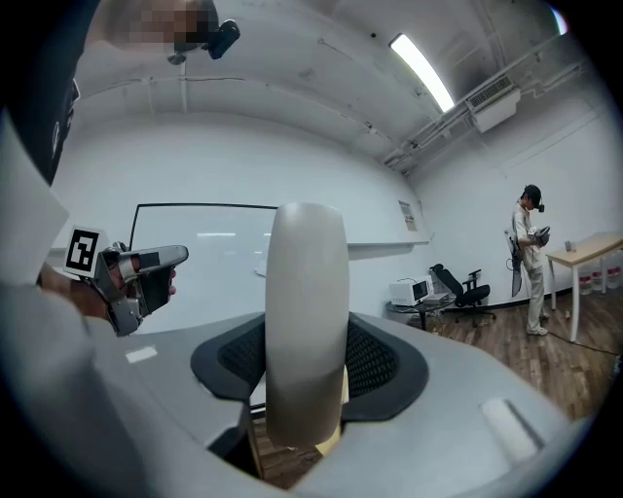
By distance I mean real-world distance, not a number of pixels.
Euclidean distance the spot at (x=445, y=232) to the spot at (x=360, y=371) = 129.1 inches
the spot at (x=255, y=212) depth estimate = 38.4 inches
the spot at (x=445, y=232) range from camera = 86.6 inches
the spot at (x=247, y=169) observed depth = 43.5 inches
depth separation the spot at (x=358, y=298) to the spot at (x=342, y=127) = 12.5 inches
